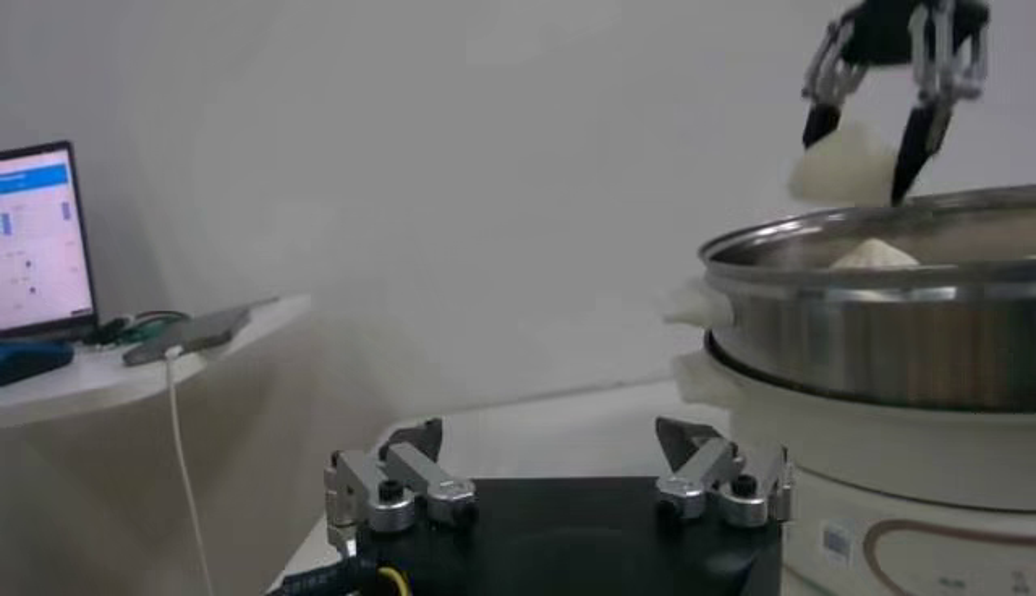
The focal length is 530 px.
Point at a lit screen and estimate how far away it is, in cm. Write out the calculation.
Position in the image: (36, 235)
Opposite edges: (27, 150), (48, 322)
Apparent size = sqrt((48 - 27)^2 + (322 - 150)^2) = 173 px
True size ≈ 22.7 cm
Depth = focal length * true size / apparent size = 530 * 22.7 / 173 = 69.5 cm
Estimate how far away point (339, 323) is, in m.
0.772
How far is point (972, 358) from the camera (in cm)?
24.5
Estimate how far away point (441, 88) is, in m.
0.691
